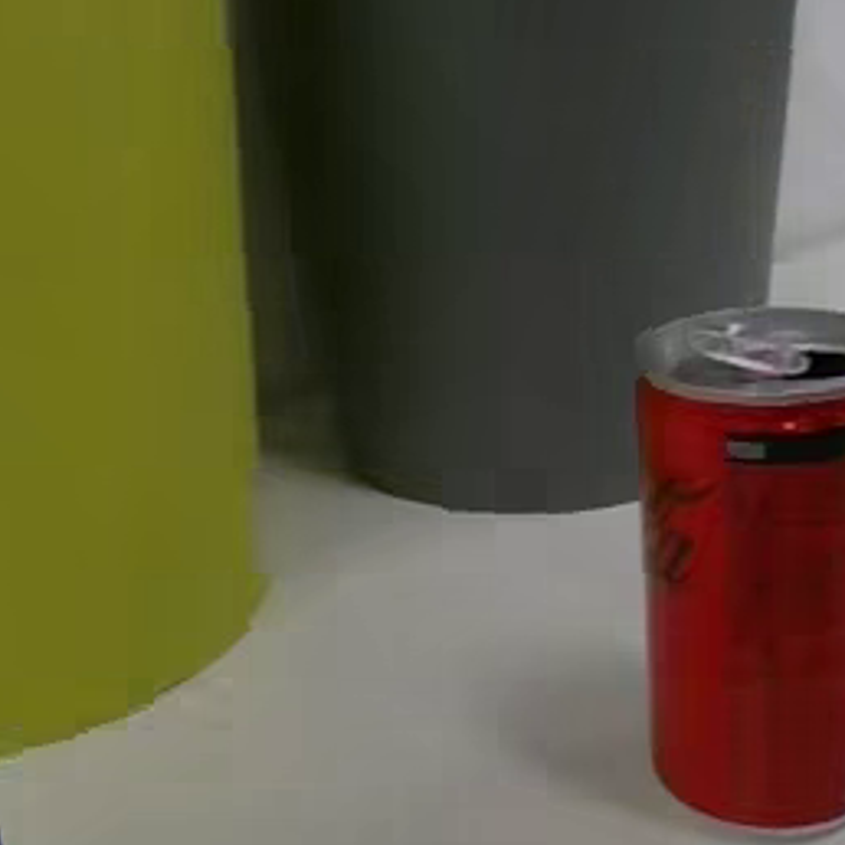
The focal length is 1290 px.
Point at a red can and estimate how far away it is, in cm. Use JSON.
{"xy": [771, 479], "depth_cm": 24.1}
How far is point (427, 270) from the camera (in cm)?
40.4
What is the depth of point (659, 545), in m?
0.264
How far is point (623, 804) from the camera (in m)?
0.291
